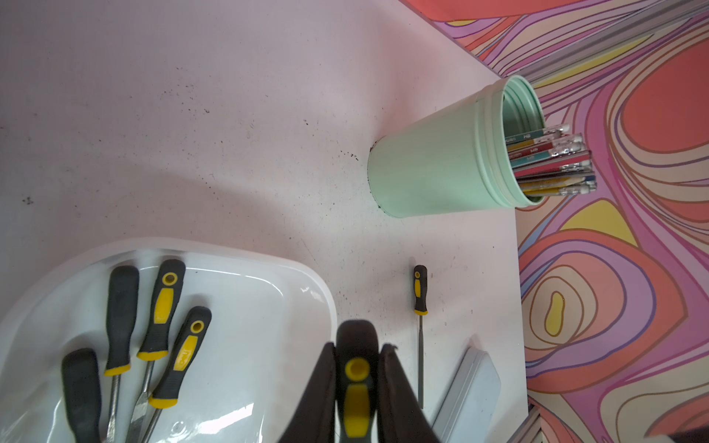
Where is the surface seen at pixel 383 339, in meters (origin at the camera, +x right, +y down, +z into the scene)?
(0.034, 0.139, 0.302)

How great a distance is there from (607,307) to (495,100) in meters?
0.549

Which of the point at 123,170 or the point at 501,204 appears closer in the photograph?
the point at 123,170

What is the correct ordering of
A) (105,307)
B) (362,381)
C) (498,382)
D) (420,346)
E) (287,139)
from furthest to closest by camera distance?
(498,382) → (420,346) → (287,139) → (105,307) → (362,381)

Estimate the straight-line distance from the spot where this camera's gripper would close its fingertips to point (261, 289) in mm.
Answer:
150

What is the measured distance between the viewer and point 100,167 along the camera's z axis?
0.543ft

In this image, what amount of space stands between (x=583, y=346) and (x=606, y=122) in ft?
1.410

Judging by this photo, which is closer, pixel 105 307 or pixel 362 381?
pixel 362 381

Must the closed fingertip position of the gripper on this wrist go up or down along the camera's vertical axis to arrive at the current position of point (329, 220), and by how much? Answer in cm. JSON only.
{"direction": "up", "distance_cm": 4.8}

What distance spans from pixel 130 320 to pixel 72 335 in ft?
0.106

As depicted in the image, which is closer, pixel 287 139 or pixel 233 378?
pixel 233 378

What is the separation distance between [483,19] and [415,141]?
368 mm

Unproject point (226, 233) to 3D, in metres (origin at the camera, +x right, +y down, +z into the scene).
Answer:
(-0.108, 0.012, 0.208)

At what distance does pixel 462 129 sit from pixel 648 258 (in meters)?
0.520

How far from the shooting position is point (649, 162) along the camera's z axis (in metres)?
0.447

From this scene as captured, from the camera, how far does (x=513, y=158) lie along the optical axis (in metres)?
0.220

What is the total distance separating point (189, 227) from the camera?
0.632ft

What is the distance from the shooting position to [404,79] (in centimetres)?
36.1

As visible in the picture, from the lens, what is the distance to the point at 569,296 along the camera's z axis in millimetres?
532

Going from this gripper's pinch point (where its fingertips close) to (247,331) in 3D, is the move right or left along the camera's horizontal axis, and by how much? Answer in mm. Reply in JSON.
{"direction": "left", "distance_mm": 92}

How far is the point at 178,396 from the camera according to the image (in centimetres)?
17.3

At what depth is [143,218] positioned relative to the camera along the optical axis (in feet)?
0.582

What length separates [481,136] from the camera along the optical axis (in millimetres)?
193

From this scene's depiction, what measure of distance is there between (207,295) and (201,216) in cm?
5.9

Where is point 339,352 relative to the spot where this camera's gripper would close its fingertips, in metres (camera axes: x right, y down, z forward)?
(-0.006, -0.010, -0.014)

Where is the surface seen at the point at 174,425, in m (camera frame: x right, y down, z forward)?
(-0.132, 0.141, 0.179)

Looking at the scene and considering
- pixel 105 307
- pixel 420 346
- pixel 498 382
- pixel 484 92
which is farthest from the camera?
pixel 498 382
